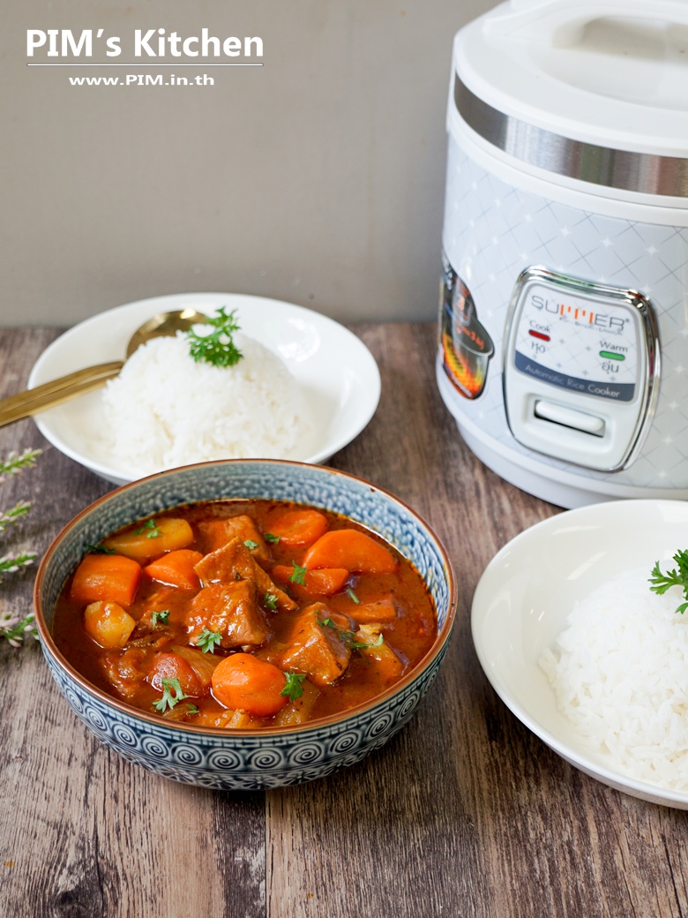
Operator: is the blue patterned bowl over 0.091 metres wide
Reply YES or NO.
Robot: YES
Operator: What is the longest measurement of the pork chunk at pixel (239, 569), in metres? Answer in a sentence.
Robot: That's around 0.045 metres.
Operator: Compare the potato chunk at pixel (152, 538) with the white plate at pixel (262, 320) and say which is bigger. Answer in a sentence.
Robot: That would be the white plate.
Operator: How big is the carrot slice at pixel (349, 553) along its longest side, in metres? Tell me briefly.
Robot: 0.038 metres, roughly.
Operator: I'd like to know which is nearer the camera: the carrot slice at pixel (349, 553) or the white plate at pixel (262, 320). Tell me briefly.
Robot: Going with the carrot slice.
